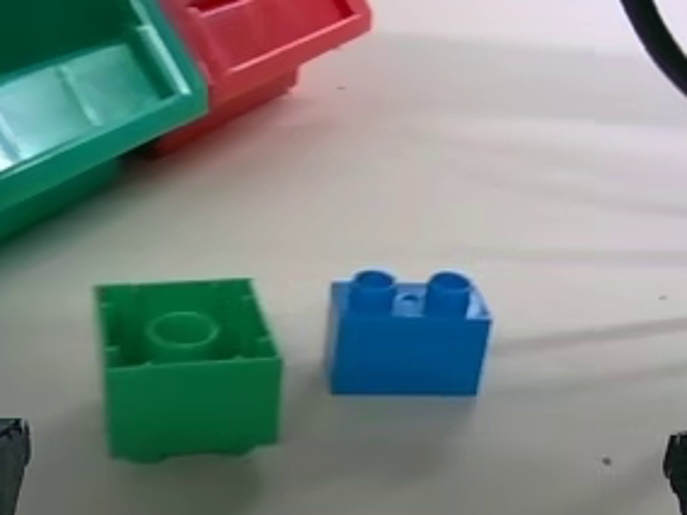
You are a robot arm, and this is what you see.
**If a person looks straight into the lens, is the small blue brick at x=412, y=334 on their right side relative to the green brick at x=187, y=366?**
No.

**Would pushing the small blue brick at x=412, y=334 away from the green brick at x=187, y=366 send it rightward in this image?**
Yes.

